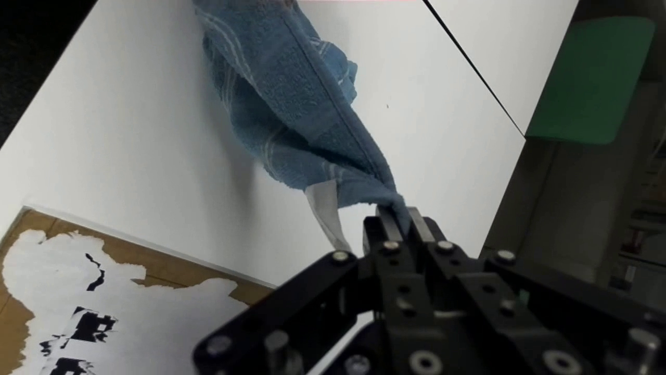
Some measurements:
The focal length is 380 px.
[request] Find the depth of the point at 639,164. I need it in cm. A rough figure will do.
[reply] The point at 639,164 sits about 175 centimeters away.
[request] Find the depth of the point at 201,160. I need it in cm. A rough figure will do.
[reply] The point at 201,160 sits about 40 centimeters away.
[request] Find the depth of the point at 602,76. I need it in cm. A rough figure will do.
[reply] The point at 602,76 sits about 118 centimeters away.
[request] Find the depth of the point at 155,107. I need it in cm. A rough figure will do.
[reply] The point at 155,107 sits about 37 centimeters away.
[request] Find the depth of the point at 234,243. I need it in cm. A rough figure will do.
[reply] The point at 234,243 sits about 44 centimeters away.
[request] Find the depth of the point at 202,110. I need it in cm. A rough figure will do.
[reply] The point at 202,110 sits about 40 centimeters away.
